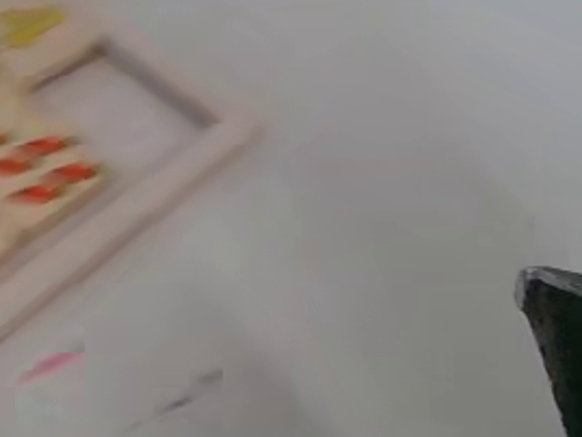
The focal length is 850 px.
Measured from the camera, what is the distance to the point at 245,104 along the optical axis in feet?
0.713

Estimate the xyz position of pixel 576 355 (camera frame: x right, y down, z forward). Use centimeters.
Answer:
(3.0, 1.5, 9.5)

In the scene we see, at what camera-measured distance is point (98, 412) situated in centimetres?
16.2

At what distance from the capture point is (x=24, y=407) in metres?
0.161

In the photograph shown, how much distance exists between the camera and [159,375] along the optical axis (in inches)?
6.66

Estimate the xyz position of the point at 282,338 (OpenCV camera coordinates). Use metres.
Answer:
(-0.002, 0.025, 0.177)

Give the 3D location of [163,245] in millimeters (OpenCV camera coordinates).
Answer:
(-29, 6, 189)

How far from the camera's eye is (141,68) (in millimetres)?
219

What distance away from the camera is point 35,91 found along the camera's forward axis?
0.206 m

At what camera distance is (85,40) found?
0.220 metres

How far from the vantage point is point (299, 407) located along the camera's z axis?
16.8 cm

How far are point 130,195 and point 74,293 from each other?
2.8 centimetres

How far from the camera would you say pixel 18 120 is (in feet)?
0.655
